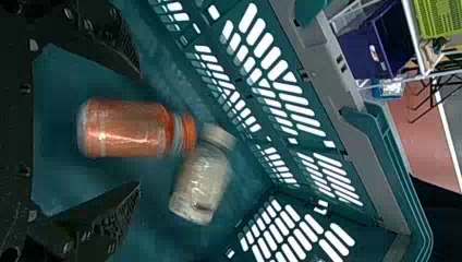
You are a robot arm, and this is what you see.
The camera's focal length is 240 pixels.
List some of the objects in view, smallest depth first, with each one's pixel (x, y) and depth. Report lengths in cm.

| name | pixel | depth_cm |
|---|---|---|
| teal plastic crate | [276, 75] | 22.9 |
| orange bottle | [105, 128] | 24.0 |
| clear plastic bottle | [202, 183] | 32.5 |
| dark blue bin | [378, 47] | 133.8 |

